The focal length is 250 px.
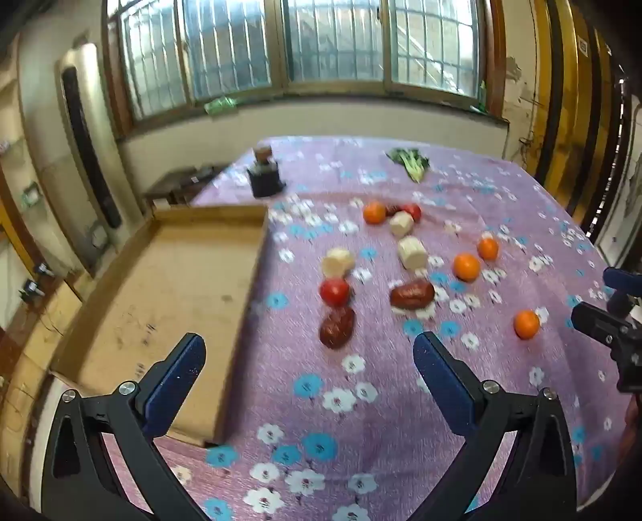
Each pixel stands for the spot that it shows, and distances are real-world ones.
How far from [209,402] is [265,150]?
0.407m

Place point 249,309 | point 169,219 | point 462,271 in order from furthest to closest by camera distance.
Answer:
point 169,219
point 462,271
point 249,309

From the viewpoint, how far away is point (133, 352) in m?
0.193

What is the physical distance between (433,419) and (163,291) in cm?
32.2

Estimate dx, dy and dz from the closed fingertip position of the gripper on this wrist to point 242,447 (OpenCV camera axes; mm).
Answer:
(-53, 114, 23)

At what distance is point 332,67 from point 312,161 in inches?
41.47

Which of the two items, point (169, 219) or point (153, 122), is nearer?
point (169, 219)

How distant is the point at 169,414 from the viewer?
64 millimetres

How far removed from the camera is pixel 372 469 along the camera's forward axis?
14.2 cm

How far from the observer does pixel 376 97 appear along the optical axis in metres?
1.117

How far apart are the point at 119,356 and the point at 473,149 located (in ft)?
5.581

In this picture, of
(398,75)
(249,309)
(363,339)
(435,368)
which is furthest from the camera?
(398,75)

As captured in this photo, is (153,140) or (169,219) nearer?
(169,219)

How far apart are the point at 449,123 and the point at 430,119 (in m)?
0.118

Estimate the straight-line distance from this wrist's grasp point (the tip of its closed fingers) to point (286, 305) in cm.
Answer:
14.7

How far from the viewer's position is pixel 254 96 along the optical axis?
126.1 cm

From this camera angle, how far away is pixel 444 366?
7.5cm

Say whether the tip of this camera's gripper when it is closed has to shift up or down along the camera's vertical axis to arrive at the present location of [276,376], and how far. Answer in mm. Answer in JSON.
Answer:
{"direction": "down", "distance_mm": 69}

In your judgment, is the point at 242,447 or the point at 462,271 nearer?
the point at 242,447

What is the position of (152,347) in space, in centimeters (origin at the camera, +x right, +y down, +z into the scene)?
(-15.8, 8.6, 20.4)

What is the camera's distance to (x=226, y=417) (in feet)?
0.565

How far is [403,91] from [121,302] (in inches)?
62.13

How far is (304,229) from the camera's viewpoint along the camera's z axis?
15.49 inches

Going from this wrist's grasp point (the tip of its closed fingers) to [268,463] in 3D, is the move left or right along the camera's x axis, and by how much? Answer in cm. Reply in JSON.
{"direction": "left", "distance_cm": 3.1}

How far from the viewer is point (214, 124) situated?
1272mm

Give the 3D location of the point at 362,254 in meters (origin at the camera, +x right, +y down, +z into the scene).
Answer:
(0.078, -0.012, 0.354)

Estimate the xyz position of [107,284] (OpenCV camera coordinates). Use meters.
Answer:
(-0.269, 0.029, 0.249)
